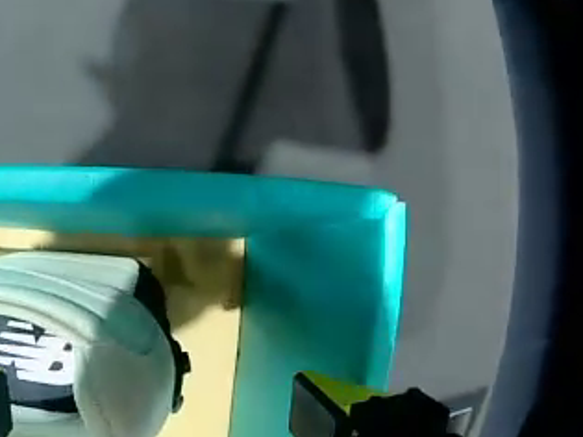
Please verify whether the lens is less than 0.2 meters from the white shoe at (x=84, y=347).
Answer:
yes
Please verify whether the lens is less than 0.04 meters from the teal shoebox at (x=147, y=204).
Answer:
no
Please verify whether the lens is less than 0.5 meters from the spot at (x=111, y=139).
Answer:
yes
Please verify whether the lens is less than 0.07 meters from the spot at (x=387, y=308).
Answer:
no
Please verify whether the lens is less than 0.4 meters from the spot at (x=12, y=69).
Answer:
yes
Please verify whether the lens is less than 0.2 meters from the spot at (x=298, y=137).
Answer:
no
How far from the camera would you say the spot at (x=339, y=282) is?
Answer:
0.13 meters
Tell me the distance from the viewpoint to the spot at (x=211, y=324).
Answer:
0.22 meters
